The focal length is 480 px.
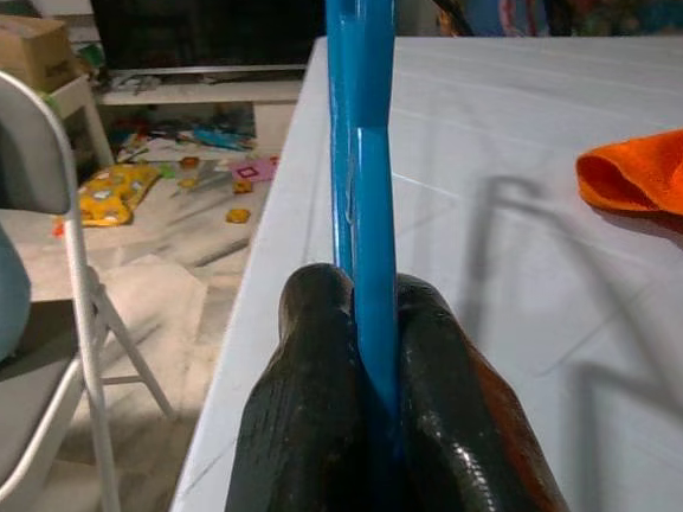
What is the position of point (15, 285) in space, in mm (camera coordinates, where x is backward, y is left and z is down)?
(-585, 406, 36)

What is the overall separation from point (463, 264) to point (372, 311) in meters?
0.18

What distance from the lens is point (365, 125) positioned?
0.263 feet

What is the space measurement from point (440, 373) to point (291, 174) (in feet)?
0.91

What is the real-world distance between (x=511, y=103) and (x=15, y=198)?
602mm

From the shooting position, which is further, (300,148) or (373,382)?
(300,148)

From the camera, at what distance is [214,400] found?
0.17 m

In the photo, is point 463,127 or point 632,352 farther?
point 463,127

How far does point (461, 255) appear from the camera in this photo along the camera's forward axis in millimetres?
247

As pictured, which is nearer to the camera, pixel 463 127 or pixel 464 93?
pixel 463 127

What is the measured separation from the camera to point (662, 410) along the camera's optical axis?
0.17 m

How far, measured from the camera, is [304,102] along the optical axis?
46.1cm

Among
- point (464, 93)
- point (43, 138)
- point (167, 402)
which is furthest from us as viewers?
point (167, 402)

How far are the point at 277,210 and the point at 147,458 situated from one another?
2.744 ft

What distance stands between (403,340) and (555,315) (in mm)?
162

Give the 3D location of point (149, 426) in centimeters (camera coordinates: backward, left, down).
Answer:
(-98.0, 40.0, 35.5)

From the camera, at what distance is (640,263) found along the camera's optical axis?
0.24 meters

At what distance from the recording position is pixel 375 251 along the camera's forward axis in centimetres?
7.2

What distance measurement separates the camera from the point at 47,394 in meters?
0.57

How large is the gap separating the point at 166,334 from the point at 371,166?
1230 millimetres

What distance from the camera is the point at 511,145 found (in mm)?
366

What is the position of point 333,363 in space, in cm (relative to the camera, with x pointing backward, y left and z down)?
(-6.4, 0.1, 1.5)

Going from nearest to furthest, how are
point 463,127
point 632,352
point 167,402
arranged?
point 632,352, point 463,127, point 167,402
